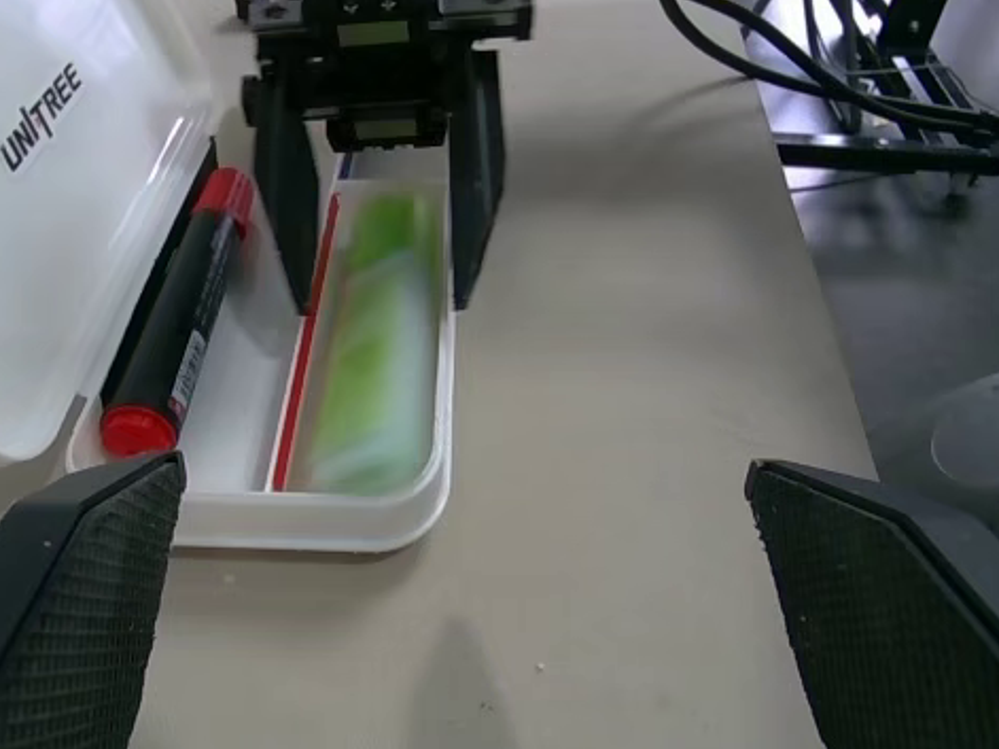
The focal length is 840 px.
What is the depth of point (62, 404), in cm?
19.1
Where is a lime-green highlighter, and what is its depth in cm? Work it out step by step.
Pixel: (378, 385)
Edges: (328, 335), (435, 354)
Size in pixels = sqrt((435 - 328)^2 + (354 - 335)^2) = 109 px
Actual size: about 2.9 cm
Distance from the camera = focal length * actual size / size in pixels = 840 * 2.9 / 109 = 22.3 cm
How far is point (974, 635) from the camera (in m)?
0.06
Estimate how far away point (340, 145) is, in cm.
25.9
